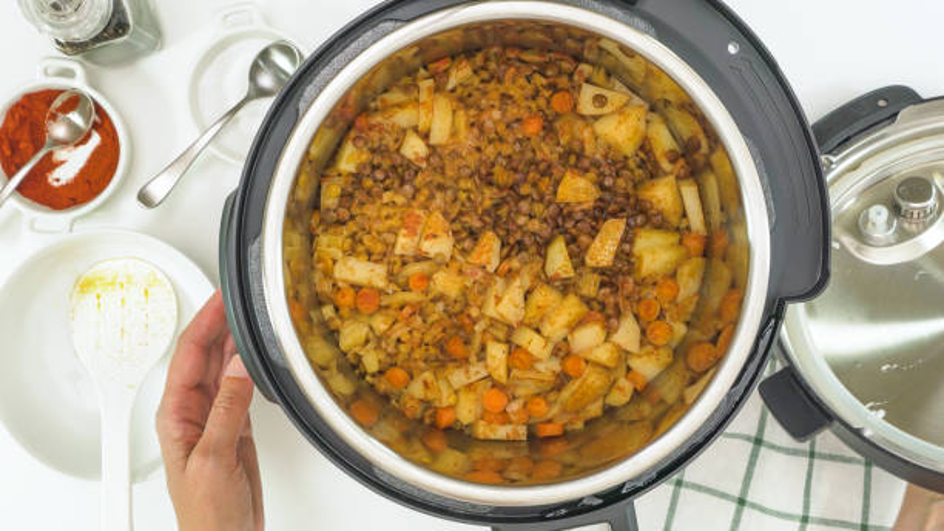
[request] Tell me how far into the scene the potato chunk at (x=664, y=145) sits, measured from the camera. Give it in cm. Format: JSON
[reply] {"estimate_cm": 57}
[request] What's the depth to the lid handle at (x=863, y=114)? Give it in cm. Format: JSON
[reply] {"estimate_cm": 60}
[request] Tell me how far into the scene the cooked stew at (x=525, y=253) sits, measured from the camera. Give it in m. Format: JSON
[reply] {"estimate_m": 0.58}
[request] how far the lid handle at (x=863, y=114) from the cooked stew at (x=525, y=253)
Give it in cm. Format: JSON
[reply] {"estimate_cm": 20}
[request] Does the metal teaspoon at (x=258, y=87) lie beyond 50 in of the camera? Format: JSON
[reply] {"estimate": false}
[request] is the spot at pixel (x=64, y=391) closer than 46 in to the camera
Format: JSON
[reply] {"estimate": true}
